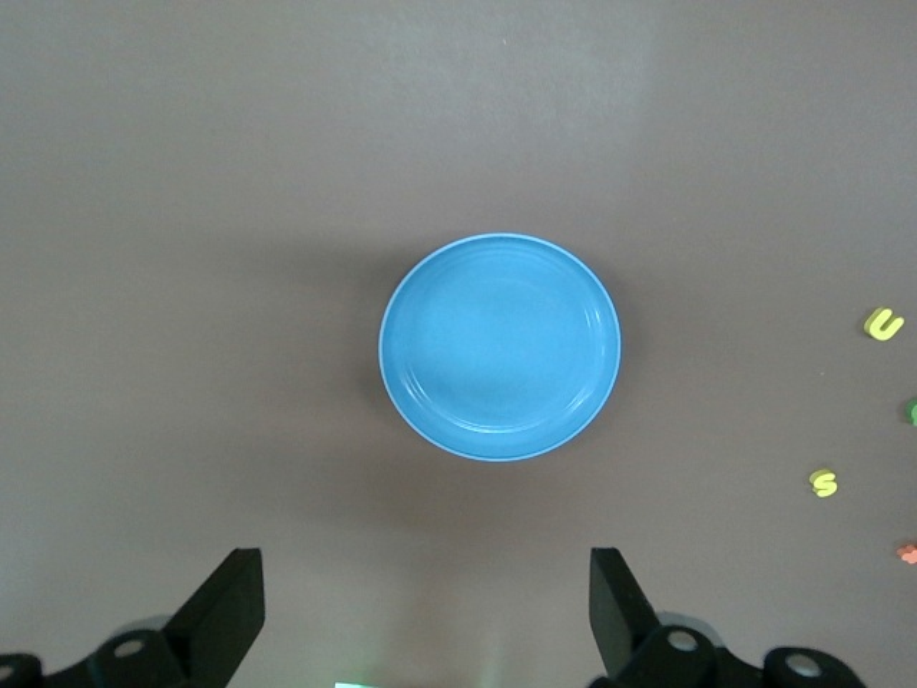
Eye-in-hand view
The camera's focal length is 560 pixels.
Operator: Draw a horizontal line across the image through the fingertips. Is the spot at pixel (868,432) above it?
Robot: yes
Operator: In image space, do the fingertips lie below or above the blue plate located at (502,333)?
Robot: below
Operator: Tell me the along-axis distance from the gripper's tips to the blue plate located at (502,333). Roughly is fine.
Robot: approximately 31 centimetres
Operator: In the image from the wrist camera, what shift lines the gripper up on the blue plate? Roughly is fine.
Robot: 4 centimetres right, 5 centimetres up
